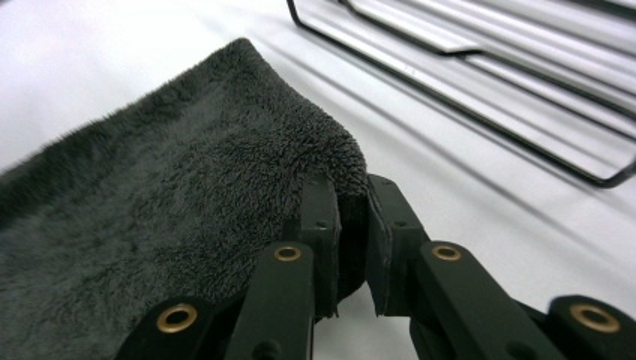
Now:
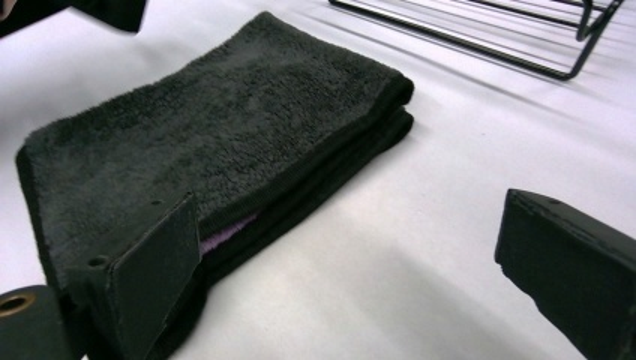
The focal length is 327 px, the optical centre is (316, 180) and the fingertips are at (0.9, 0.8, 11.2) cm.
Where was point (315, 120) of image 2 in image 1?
[251, 243]
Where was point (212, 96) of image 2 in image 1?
[140, 182]
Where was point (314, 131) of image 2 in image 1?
[247, 262]
